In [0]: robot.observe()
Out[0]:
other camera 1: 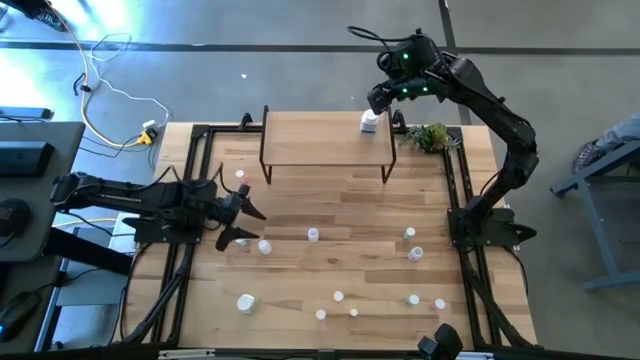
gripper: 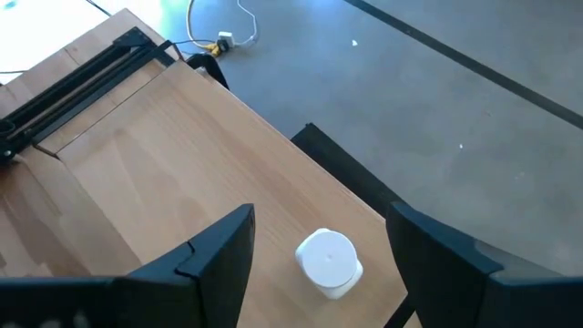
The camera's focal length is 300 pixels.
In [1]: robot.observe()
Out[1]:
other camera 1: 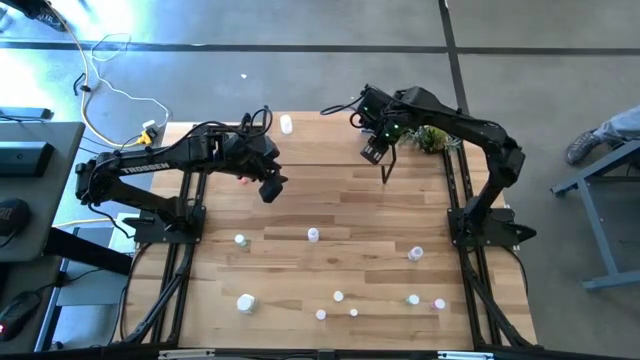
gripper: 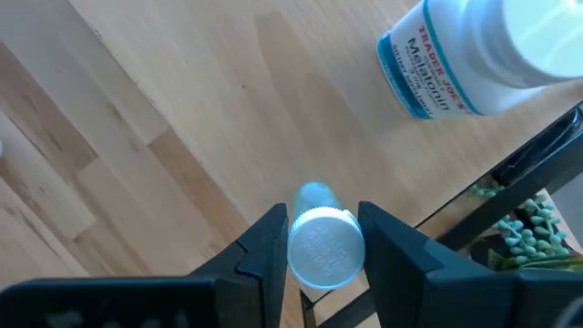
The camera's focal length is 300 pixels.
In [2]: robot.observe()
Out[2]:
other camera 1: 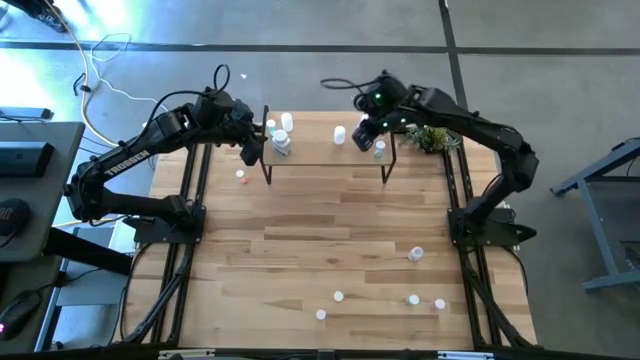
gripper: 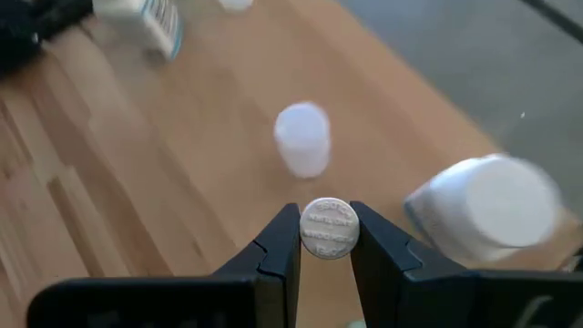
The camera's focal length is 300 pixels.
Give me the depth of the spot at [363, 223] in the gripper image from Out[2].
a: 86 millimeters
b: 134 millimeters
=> a
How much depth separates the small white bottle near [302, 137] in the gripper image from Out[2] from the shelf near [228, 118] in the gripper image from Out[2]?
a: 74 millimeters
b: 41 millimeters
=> a
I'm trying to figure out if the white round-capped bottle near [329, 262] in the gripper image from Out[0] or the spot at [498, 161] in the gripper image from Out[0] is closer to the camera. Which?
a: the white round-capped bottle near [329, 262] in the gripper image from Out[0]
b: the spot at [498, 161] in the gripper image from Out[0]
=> a
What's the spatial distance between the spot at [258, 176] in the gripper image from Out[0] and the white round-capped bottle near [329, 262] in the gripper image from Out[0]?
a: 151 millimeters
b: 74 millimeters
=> a
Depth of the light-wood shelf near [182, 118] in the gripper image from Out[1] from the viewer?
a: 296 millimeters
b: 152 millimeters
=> b
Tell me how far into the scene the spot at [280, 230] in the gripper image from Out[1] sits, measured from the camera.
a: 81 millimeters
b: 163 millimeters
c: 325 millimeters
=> a
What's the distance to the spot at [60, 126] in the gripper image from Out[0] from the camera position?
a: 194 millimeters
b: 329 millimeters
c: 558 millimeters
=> c
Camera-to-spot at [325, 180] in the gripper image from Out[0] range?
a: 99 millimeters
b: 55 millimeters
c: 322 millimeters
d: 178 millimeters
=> c
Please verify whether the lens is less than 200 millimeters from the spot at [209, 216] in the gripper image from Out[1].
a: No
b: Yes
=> a
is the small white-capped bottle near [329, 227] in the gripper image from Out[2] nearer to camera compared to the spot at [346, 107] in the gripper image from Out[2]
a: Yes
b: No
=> a
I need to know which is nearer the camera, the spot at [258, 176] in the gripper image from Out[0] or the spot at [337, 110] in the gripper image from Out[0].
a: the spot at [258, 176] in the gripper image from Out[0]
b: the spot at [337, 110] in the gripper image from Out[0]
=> a
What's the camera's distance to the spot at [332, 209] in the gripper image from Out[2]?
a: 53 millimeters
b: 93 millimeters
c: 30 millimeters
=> b
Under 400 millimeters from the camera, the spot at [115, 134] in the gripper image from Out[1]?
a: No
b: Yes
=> b
